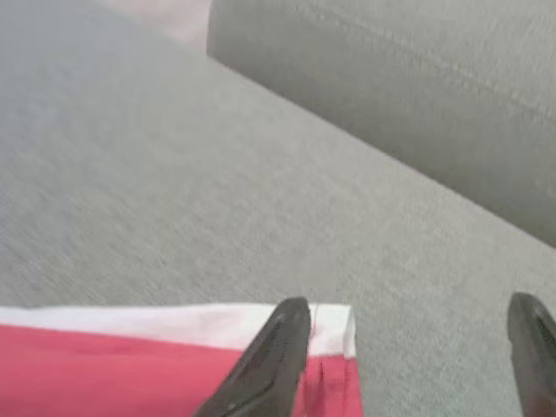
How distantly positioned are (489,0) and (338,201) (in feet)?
0.731

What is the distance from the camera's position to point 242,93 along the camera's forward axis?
29.0 cm

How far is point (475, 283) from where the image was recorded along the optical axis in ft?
0.644

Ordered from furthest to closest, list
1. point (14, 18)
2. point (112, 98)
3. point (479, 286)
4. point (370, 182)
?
point (14, 18)
point (112, 98)
point (370, 182)
point (479, 286)

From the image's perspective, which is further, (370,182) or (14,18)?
(14,18)

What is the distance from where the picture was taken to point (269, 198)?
0.233 meters

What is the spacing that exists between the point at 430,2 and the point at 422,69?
5.2cm

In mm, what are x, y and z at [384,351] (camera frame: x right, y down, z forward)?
(37, 52, 174)

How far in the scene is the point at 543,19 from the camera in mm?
332

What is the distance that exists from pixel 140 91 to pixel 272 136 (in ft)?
0.240

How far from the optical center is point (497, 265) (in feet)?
0.667

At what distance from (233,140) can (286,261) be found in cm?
8.0

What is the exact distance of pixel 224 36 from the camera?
449 mm

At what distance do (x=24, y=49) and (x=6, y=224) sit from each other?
0.128 meters

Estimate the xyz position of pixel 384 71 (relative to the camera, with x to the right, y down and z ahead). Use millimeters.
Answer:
(76, -98, 363)

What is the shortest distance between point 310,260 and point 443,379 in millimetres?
73

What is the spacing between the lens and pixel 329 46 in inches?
15.12

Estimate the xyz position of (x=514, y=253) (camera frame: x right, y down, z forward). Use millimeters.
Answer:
(105, 19, 208)

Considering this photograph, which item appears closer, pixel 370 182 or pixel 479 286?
pixel 479 286

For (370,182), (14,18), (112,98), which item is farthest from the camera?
(14,18)

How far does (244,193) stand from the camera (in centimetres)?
23.5

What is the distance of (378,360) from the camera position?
17.2 cm

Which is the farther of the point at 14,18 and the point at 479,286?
the point at 14,18
